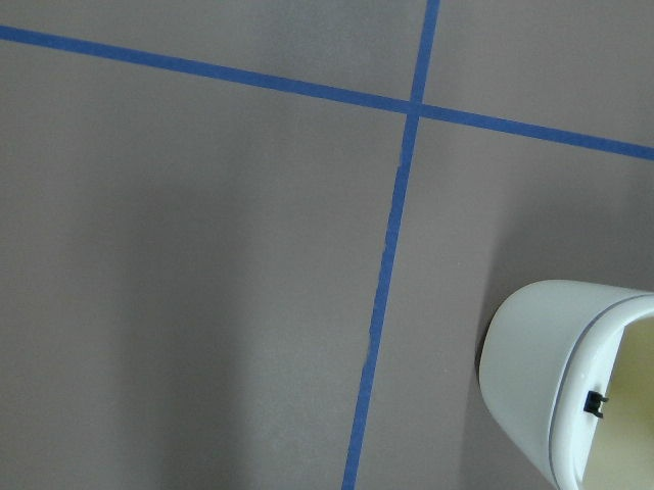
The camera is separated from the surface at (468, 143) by 375mm.
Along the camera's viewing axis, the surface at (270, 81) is 363mm out.
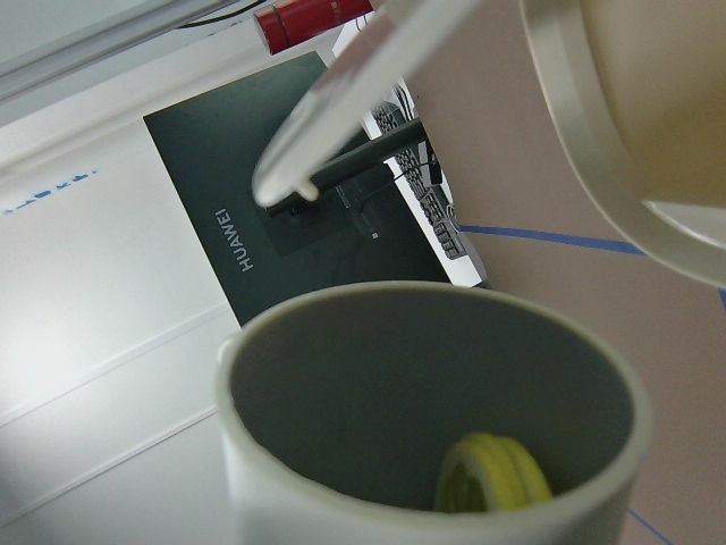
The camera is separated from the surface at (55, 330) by 2394mm.
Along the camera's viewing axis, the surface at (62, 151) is 2146mm out.
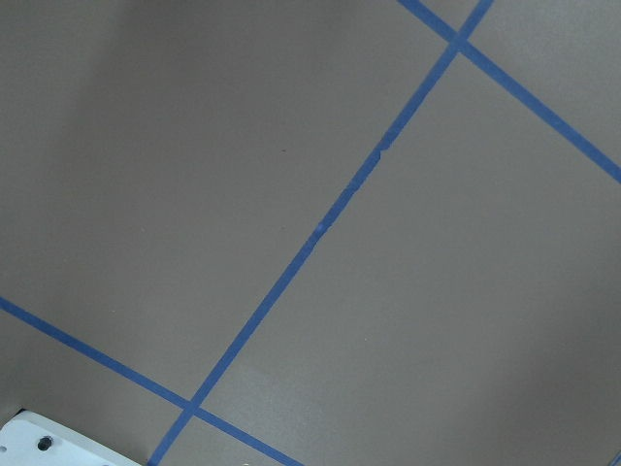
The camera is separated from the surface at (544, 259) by 405mm.
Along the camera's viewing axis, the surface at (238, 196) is 376mm out.
